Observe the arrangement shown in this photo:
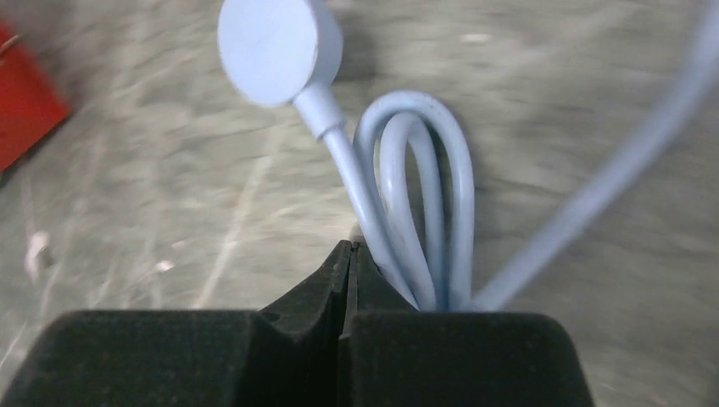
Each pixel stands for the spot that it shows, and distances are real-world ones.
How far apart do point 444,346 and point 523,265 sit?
120mm

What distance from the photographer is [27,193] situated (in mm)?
192

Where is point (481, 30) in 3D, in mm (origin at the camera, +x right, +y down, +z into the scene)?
(39, -59, 126)

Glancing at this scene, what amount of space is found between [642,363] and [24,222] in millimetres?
300

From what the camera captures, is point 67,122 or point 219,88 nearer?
point 219,88

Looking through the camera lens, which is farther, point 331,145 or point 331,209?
point 331,209

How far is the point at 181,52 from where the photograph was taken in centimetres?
15.3

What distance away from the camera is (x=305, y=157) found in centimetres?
15.1

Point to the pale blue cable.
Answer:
(459, 187)

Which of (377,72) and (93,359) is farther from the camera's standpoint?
(377,72)

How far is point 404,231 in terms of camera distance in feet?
0.41

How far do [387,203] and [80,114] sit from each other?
0.16 metres

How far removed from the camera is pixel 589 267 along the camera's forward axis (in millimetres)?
135

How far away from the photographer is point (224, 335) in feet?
0.10

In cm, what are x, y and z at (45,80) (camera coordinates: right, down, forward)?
(-15.2, -5.7, 17.2)

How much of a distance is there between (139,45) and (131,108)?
0.091ft

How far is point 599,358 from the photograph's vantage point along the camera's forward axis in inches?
5.56

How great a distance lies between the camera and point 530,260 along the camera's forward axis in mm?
138
